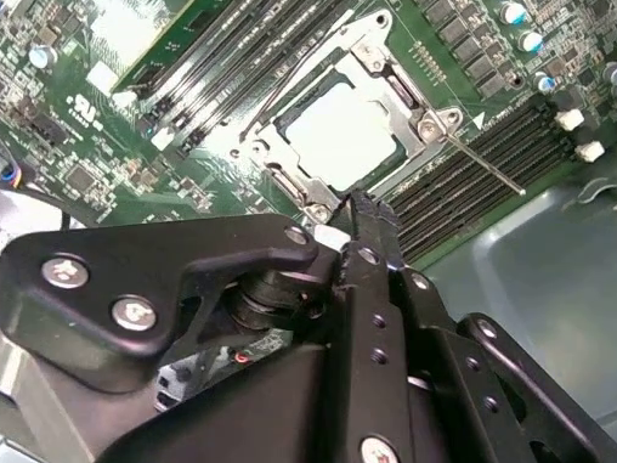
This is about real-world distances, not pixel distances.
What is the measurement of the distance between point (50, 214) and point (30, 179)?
0.101 feet

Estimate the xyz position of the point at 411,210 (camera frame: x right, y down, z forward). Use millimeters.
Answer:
(55, -11, 255)

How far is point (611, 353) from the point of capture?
160mm

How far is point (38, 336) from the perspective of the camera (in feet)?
0.22

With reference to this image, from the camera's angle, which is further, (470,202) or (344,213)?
(470,202)

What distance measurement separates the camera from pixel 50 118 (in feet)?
0.81

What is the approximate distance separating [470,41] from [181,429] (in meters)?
0.20

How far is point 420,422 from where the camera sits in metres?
0.08

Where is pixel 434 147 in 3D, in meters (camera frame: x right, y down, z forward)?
(0.062, -0.041, 0.238)

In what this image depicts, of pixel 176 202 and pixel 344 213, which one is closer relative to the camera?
pixel 344 213

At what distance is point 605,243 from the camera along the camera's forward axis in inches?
7.84

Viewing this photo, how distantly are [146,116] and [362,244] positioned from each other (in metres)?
0.14

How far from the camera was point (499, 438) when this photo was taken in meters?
0.07

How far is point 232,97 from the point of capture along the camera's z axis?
0.23 m

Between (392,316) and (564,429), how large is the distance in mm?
40

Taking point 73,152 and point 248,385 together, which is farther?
point 73,152

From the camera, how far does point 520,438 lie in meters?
0.08

